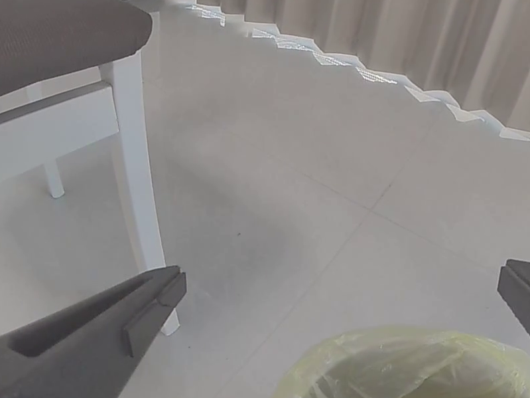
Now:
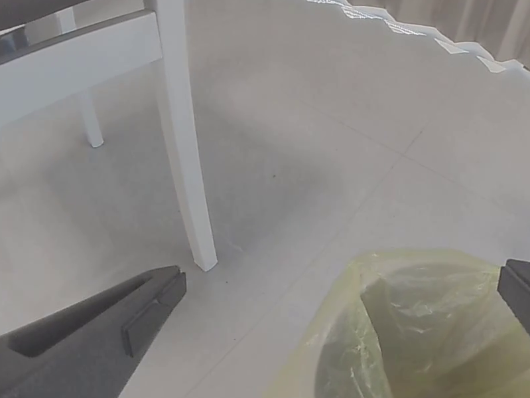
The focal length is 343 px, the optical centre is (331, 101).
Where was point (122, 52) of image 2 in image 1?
[80, 127]
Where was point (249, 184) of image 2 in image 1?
[213, 241]
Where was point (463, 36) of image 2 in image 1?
[431, 85]
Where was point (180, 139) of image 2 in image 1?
[140, 209]
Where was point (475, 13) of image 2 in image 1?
[444, 62]
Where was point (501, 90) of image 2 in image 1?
[469, 140]
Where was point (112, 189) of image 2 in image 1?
[73, 243]
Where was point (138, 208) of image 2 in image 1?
[99, 265]
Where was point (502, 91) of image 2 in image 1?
[470, 141]
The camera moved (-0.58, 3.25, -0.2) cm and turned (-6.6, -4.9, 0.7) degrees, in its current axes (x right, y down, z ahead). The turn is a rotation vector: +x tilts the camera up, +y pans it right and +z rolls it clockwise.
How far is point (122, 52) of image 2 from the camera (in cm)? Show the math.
In image 1: (80, 127)
Lens distortion: too large to triangulate
Depth by eye ≈ 23.7 cm
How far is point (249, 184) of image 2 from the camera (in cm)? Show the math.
In image 1: (213, 241)
Lens distortion: too large to triangulate
Depth by eye ≈ 61.6 cm
